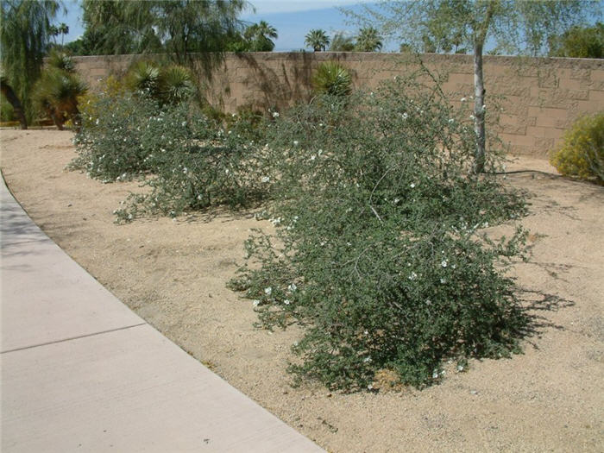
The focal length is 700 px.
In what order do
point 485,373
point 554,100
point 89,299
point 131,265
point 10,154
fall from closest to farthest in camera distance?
point 485,373 < point 89,299 < point 131,265 < point 554,100 < point 10,154

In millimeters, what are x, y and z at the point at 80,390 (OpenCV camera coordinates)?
(-1495, 1107, 4707)

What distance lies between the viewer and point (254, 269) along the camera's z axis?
7.15 metres

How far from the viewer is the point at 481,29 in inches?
390

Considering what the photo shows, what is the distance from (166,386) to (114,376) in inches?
16.3

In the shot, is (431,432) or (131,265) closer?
(431,432)

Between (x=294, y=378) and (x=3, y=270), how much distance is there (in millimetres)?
3905

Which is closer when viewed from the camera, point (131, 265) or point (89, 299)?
point (89, 299)

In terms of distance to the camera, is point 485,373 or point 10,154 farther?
point 10,154

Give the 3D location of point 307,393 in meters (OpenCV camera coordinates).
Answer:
(0.04, 1.15, 4.79)

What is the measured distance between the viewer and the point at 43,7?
21891 mm

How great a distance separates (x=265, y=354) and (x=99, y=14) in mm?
19734

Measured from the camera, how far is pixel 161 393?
4.66 metres

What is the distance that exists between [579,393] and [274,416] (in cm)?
206

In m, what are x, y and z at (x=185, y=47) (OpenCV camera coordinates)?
(-3.39, -5.21, 20.23)

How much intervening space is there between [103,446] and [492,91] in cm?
1127

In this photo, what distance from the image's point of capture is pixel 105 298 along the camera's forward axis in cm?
653

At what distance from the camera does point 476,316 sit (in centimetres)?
528

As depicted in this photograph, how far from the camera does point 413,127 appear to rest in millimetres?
8008

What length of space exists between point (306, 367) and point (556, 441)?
5.62ft

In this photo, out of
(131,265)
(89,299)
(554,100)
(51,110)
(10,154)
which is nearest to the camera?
(89,299)

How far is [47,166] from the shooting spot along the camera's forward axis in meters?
13.8

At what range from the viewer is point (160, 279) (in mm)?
7160
